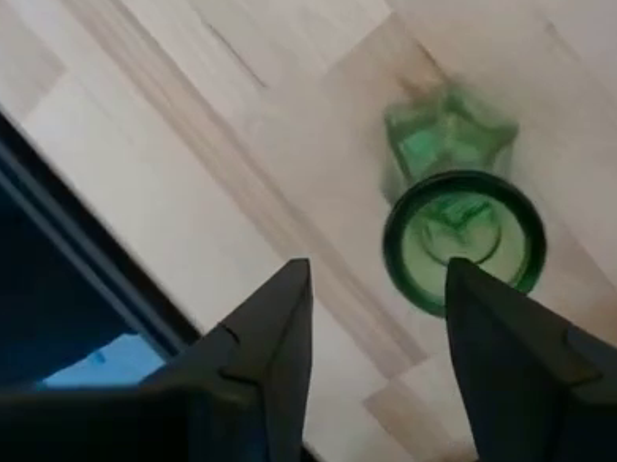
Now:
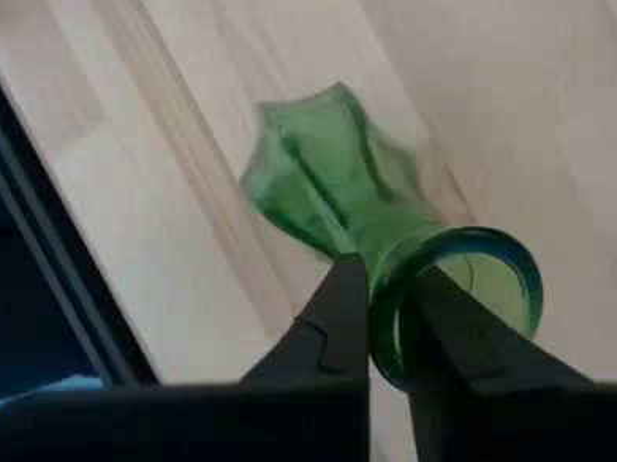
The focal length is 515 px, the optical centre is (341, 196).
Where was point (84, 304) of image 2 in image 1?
[96, 259]
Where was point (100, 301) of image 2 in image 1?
[110, 253]
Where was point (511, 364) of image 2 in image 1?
on the gripper
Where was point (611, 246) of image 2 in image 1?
[601, 84]
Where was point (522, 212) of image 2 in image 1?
[503, 70]
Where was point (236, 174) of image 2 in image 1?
[207, 98]
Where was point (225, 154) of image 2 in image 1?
[191, 80]
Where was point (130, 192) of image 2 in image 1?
[110, 140]
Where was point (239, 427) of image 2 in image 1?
on the gripper
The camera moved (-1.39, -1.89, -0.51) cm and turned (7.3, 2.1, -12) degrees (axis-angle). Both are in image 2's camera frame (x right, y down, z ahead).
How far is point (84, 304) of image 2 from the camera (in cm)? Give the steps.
In image 1: (96, 259)
Lens distortion: small
With the camera's turn undone = (96, 259) rotated by (-7.3, -2.1, 12) degrees = (53, 271)
Disparity in y = 271 − 304 = -33 px
Pixels from centre = 271 − 196 = 75 px
Depth = (focal length × move down − pixels from centre × move ahead) ÷ disparity = (515 × (-1.89) − 75 × (-0.51)) ÷ (-33) = (-973.35 − (-38.25)) ÷ (-33) = -935.1 ÷ (-33) = 28.3 cm
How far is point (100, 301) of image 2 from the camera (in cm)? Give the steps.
In image 1: (110, 253)
Lens distortion: small
With the camera's turn undone = (110, 253) rotated by (-7.3, -2.1, 12) degrees = (69, 268)
Disparity in y = 268 − 301 = -33 px
Pixels from centre = 268 − 196 = 72 px
Depth = (focal length × move down − pixels from centre × move ahead) ÷ disparity = (515 × (-1.89) − 72 × (-0.51)) ÷ (-33) = (-973.35 − (-36.72)) ÷ (-33) = -936.63 ÷ (-33) = 28.4 cm
